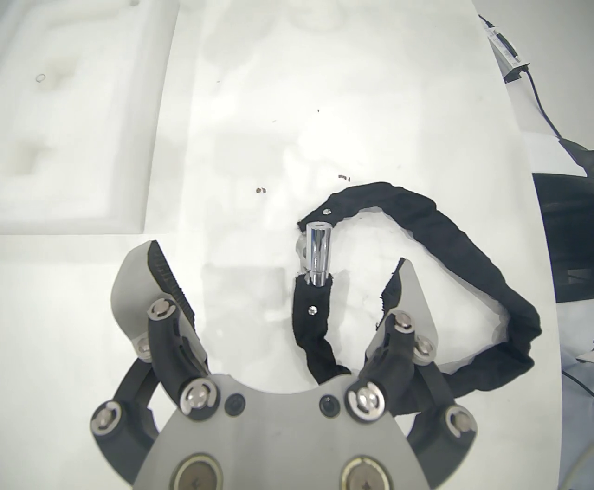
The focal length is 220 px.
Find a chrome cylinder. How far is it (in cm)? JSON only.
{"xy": [318, 232], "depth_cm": 15.8}
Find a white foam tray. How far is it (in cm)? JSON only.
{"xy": [83, 67], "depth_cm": 19.4}
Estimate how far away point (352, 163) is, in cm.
21.5
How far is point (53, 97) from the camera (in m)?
0.189
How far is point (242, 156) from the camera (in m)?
0.215
